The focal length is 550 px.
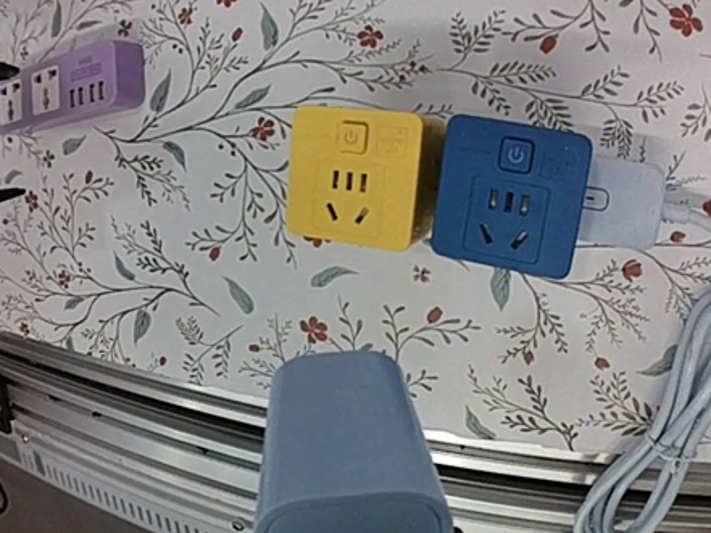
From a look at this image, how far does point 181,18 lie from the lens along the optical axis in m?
0.342

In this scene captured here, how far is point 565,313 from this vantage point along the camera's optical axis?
0.974 feet

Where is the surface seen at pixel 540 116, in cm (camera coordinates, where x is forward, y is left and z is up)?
(28.0, -10.0, 8.1)

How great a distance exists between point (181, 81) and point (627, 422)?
363 mm

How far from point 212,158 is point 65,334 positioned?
22.8 centimetres

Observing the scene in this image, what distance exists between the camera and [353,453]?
76mm

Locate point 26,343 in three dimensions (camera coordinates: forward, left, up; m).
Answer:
(0.473, 0.323, -0.076)

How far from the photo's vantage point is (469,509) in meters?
0.341

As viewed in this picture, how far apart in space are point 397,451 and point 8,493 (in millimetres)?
693

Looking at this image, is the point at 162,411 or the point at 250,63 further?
the point at 162,411

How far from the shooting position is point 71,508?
0.500 metres

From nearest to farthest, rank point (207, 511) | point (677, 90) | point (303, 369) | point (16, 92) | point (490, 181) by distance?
1. point (303, 369)
2. point (490, 181)
3. point (677, 90)
4. point (16, 92)
5. point (207, 511)

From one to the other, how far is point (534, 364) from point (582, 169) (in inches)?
5.75

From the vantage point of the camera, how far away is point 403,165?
224 mm

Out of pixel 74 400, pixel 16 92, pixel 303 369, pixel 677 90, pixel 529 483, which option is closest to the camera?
pixel 303 369

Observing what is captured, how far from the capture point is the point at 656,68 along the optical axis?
0.252 meters

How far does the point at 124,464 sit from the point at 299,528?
455 mm

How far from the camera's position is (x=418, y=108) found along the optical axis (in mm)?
302

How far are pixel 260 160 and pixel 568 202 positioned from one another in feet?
0.670

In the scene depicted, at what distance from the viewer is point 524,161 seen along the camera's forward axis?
0.204 m

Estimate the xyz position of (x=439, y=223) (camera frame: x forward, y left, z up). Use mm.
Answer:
(223, -34, 18)

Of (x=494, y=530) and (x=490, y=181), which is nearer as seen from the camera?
(x=490, y=181)

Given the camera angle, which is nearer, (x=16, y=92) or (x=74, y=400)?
(x=16, y=92)
